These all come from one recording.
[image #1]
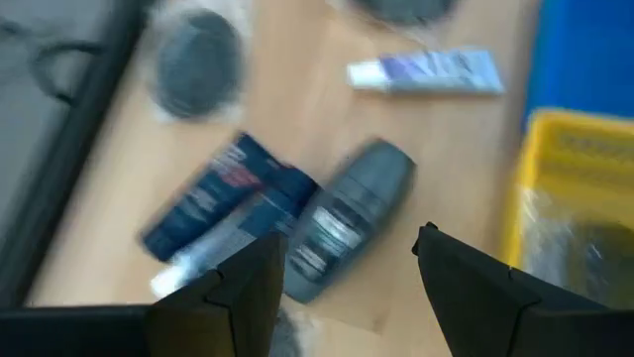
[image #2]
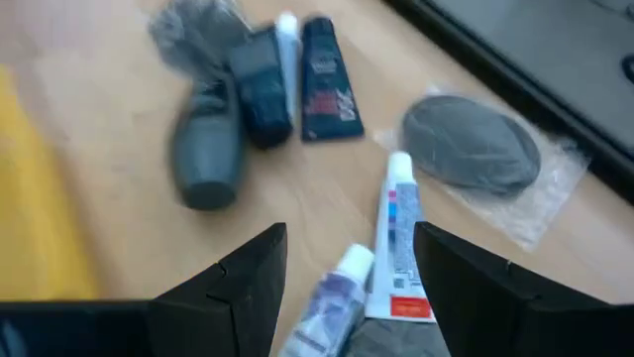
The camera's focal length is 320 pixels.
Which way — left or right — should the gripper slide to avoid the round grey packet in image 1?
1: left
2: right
2: right

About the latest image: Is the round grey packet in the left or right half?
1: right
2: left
1: right

